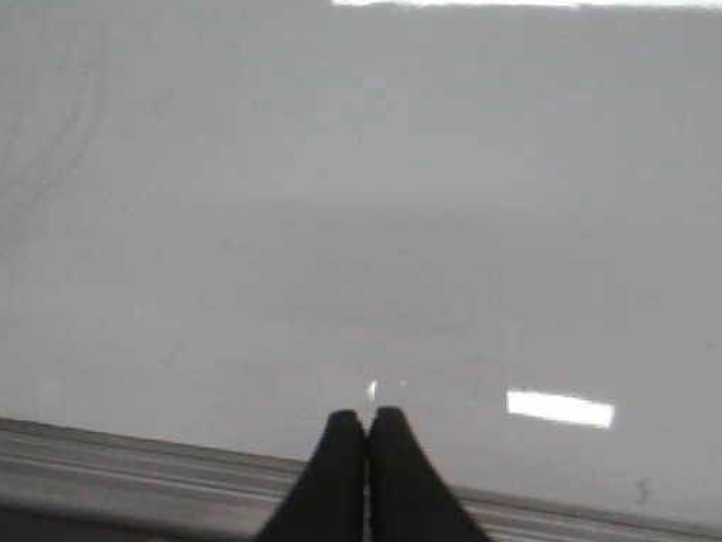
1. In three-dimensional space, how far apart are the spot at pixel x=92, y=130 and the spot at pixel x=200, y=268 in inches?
1.8 in
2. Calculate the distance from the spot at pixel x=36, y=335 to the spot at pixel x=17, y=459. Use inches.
1.2 in
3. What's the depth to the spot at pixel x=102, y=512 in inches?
6.7 in
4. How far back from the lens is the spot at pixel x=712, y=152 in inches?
6.4 in
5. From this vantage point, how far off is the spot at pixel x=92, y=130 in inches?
7.1 in
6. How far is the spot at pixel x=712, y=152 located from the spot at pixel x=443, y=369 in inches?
3.1 in
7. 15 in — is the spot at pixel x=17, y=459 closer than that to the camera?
yep
